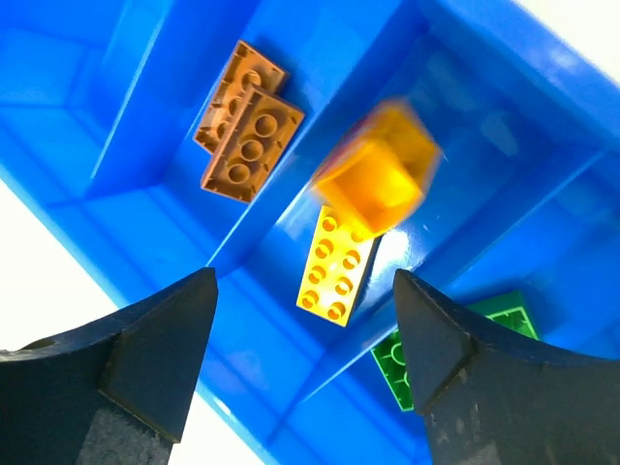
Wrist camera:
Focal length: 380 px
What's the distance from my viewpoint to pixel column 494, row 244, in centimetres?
~13.9 cm.
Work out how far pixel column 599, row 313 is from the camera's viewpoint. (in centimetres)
~18.1 cm.
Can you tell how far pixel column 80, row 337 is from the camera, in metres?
~0.081 m.
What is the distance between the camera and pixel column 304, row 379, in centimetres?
~22.0 cm.
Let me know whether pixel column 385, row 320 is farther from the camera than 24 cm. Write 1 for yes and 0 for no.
0
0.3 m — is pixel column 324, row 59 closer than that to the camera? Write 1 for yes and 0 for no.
1
